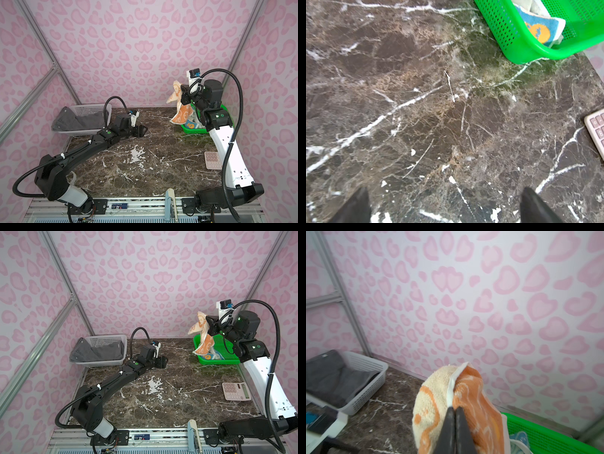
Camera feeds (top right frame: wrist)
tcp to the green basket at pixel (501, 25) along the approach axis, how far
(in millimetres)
337 millimetres.
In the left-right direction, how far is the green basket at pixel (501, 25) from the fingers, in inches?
Close to 4.6 inches right.
